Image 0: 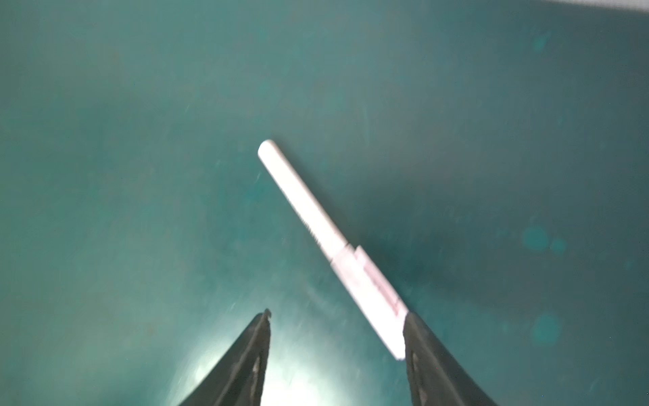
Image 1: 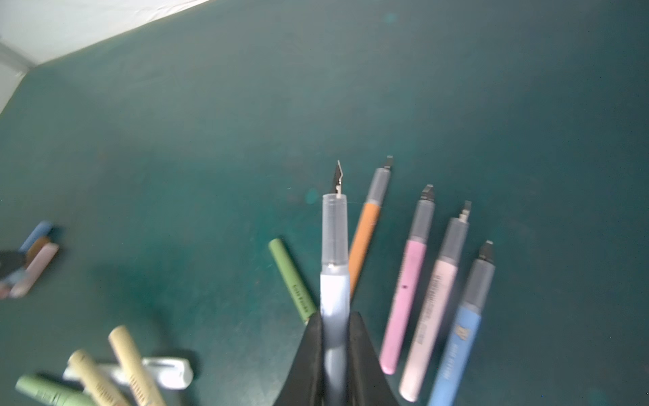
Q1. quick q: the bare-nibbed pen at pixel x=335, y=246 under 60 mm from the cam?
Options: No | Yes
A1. No

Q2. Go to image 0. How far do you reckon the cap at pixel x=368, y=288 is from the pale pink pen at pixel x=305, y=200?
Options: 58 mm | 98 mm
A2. 58 mm

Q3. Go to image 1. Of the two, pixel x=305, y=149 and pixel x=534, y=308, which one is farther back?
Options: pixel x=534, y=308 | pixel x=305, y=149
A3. pixel x=305, y=149

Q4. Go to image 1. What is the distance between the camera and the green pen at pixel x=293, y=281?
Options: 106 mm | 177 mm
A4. 177 mm

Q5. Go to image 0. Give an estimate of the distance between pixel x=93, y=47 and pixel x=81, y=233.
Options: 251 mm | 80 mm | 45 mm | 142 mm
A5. 142 mm

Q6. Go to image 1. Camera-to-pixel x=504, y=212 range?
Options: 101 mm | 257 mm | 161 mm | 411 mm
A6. 161 mm

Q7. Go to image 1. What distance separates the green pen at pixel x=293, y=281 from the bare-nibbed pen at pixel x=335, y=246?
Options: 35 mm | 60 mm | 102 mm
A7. 102 mm

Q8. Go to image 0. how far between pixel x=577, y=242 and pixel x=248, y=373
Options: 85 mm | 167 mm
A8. 167 mm

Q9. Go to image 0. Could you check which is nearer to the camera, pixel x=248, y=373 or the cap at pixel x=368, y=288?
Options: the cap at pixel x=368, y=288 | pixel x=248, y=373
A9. pixel x=248, y=373

